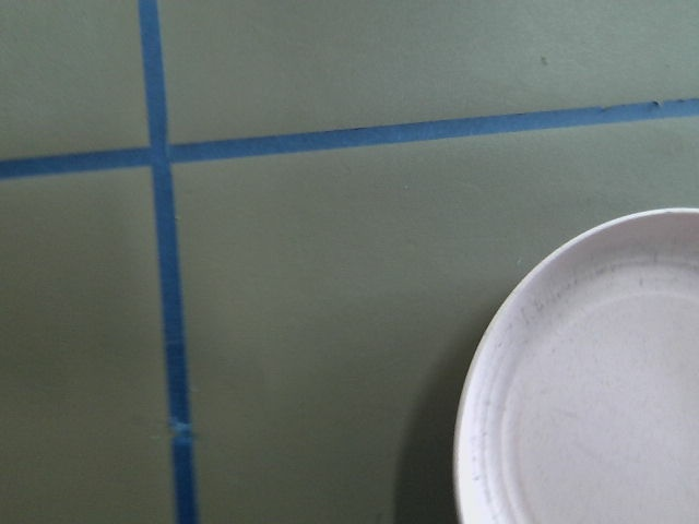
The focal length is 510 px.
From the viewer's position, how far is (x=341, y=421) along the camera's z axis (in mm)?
249

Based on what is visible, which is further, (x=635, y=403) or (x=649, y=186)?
(x=649, y=186)

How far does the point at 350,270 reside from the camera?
0.257m

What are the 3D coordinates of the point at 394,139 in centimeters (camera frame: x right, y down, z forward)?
(2.3, -6.6, 26.6)

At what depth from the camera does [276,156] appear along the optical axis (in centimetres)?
26.0

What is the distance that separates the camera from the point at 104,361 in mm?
243

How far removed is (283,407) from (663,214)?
0.202m

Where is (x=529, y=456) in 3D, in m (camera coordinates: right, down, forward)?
(0.086, 0.092, 0.243)

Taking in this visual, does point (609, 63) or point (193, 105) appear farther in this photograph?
point (609, 63)

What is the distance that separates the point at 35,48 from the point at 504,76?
9.57 inches

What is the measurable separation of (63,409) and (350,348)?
0.454ft

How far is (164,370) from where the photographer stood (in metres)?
0.245

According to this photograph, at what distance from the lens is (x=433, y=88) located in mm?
270

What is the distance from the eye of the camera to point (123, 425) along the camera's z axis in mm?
241

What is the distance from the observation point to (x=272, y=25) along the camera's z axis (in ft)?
0.873

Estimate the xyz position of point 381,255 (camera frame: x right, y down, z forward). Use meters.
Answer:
(0.016, -0.005, 0.259)

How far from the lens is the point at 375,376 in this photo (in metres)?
0.253

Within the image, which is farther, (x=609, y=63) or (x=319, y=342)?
(x=609, y=63)

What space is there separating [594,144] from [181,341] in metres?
0.239

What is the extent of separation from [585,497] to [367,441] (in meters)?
0.108

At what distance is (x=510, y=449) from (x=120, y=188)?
0.749 ft
